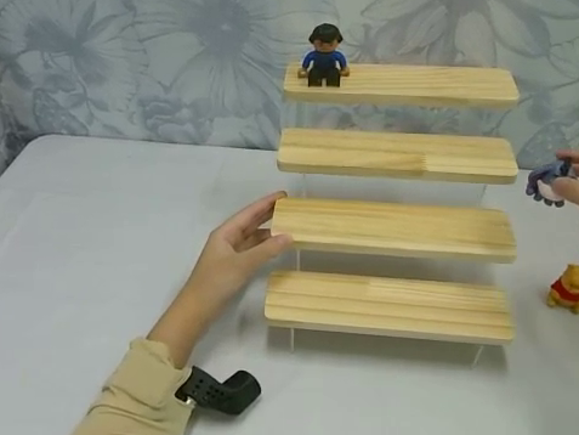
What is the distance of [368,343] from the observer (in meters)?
0.51

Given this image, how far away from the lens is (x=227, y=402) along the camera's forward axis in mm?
453

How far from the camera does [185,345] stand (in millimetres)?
451

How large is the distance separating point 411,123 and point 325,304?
299mm

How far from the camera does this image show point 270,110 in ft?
2.25

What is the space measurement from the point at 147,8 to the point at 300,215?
0.993ft

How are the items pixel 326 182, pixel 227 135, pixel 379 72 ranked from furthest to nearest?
pixel 227 135 → pixel 326 182 → pixel 379 72

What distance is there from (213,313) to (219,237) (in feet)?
0.24

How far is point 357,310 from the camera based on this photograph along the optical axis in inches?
18.85

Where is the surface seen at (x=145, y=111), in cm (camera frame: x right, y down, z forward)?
(-18.2, -14.9, 69.8)

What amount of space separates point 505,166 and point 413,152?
2.95 inches

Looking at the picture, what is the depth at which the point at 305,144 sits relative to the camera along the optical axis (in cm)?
50.9

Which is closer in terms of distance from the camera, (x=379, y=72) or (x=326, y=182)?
(x=379, y=72)

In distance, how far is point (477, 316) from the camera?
47.7cm

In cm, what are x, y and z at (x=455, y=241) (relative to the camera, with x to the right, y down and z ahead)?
(13.3, 2.1, 46.8)

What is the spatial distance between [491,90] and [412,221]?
140 mm

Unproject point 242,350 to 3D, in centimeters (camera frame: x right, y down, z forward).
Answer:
(-4.2, 12.9, 51.4)

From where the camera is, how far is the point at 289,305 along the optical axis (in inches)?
18.86

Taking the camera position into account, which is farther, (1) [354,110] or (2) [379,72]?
(1) [354,110]

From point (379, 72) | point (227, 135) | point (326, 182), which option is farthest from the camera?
point (227, 135)

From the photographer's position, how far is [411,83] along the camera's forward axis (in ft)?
1.58

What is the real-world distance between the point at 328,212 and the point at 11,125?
1.608ft
